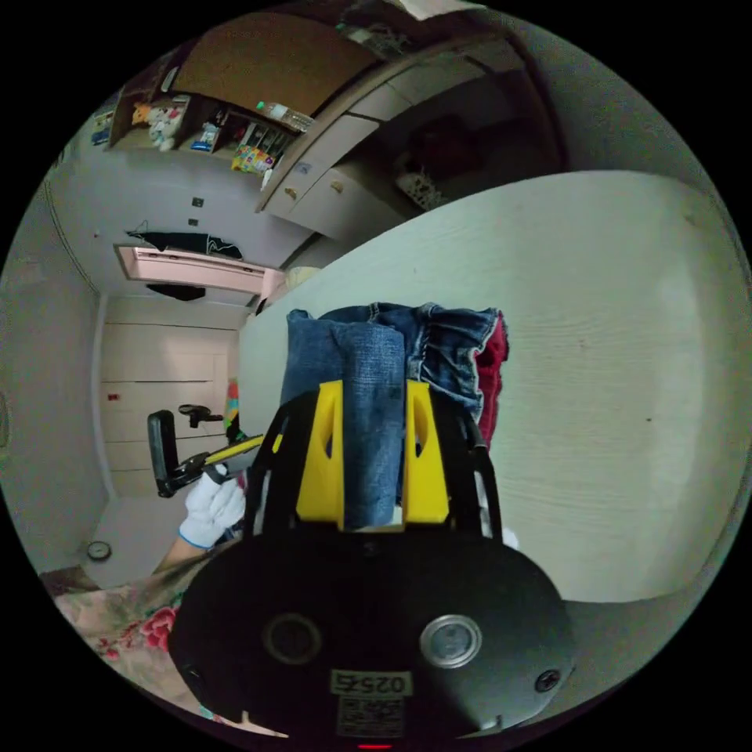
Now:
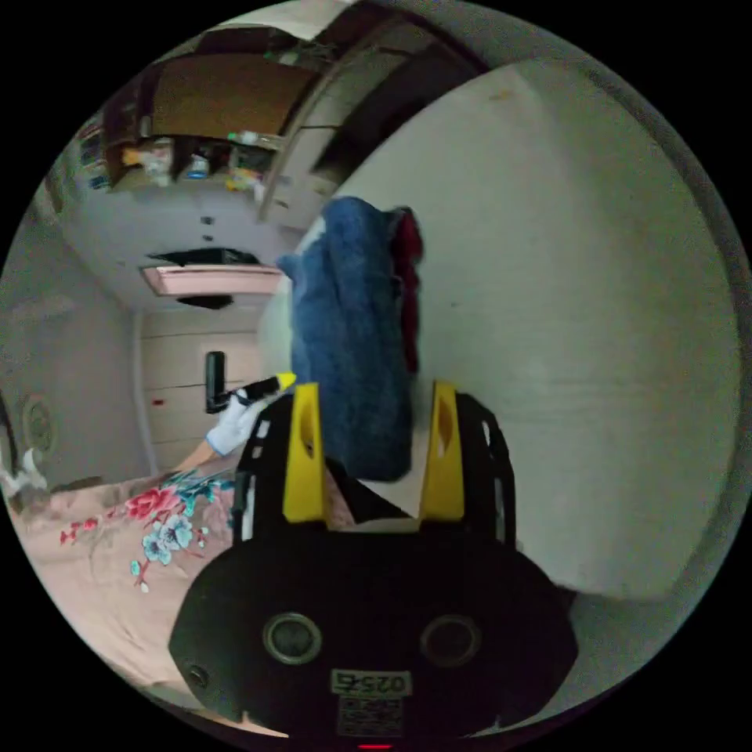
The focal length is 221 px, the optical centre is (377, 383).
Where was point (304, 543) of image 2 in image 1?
on the gripper
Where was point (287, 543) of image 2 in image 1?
on the gripper
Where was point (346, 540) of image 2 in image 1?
on the gripper
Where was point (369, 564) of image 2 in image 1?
on the gripper
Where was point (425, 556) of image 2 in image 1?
on the gripper
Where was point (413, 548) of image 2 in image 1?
on the gripper
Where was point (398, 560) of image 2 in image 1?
on the gripper
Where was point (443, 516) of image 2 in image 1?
on the gripper
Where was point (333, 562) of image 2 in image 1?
on the gripper
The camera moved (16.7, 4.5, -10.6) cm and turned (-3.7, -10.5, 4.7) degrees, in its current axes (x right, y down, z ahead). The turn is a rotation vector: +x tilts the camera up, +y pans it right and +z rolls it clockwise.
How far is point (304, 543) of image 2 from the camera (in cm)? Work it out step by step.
Same point in image 1: it moves with the camera, so can't triangulate
Estimated depth: about 4.6 cm
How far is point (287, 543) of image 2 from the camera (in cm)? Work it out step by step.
Same point in image 1: it moves with the camera, so can't triangulate
Estimated depth: about 4.6 cm
